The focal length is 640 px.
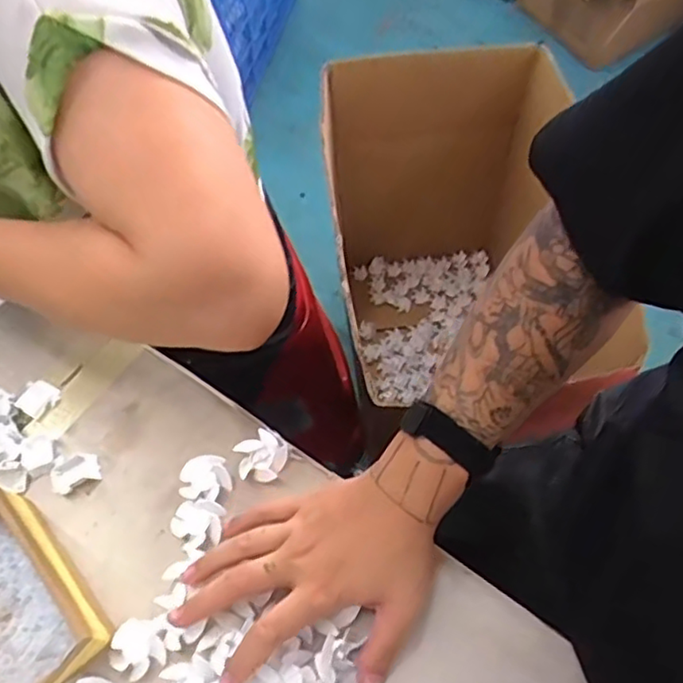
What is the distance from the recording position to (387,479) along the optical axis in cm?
42.9

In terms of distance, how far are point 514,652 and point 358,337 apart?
1.048 meters

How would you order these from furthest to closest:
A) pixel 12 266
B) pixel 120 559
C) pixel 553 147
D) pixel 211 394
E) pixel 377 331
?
pixel 377 331 → pixel 211 394 → pixel 120 559 → pixel 12 266 → pixel 553 147

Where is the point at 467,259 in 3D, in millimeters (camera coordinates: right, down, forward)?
(312, -196, 1547)

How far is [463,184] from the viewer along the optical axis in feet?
4.421

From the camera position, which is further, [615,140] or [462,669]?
[462,669]

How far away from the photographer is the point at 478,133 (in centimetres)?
120.0

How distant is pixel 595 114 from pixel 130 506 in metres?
0.411

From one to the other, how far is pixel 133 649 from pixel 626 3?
2.091 metres

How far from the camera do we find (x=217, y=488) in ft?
1.604

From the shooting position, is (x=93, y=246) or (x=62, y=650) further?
(x=62, y=650)

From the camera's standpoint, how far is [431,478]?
41.8cm

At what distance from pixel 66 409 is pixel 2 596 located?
0.148m

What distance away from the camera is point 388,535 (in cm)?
42.3

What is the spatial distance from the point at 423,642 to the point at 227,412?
0.236 metres

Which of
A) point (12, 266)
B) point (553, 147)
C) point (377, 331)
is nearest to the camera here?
point (553, 147)

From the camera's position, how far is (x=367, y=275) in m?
1.549

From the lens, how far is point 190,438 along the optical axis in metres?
0.514

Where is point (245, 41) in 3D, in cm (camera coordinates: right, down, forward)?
(-25.0, -80.0, 181.6)

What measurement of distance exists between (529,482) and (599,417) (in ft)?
0.393

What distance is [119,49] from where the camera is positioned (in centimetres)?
36.9

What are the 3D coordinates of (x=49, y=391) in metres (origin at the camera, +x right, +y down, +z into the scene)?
(-0.237, 0.043, 0.544)

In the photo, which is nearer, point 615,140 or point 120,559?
point 615,140
